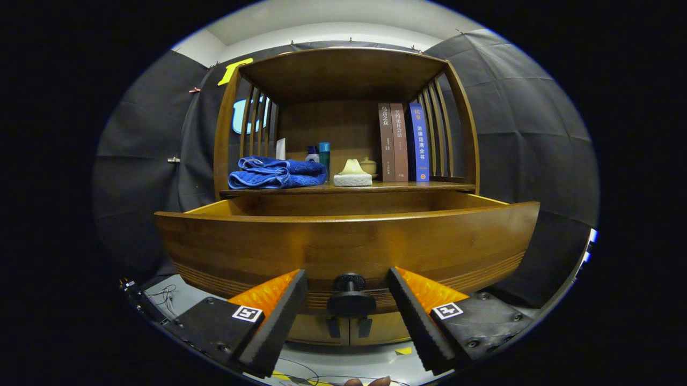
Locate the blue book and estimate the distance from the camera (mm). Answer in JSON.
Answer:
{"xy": [419, 141], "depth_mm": 443}

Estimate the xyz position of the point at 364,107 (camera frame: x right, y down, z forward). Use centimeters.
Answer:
(6.5, -41.3, 59.1)

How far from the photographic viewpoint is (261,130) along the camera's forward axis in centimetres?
47.0

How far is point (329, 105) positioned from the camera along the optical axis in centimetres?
59.0

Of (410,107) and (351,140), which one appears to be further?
(351,140)

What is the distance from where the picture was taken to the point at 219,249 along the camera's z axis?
0.14m

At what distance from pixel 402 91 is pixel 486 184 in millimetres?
664

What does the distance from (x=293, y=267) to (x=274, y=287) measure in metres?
0.04

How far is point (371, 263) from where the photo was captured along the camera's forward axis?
0.14 meters

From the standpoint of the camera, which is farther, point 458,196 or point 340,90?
point 340,90

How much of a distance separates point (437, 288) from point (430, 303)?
0.79 inches

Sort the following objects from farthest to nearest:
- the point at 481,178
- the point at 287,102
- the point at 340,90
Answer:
the point at 481,178
the point at 287,102
the point at 340,90

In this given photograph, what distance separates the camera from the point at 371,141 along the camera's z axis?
616 millimetres

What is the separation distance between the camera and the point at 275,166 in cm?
34.3

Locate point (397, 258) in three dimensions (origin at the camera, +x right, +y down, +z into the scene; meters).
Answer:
(0.043, 0.058, 0.140)

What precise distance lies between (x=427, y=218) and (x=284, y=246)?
0.401ft

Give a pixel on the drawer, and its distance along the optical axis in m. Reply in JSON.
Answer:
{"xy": [343, 242], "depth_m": 0.136}

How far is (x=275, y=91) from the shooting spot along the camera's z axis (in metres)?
0.45

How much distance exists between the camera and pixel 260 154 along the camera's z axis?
1.583 feet
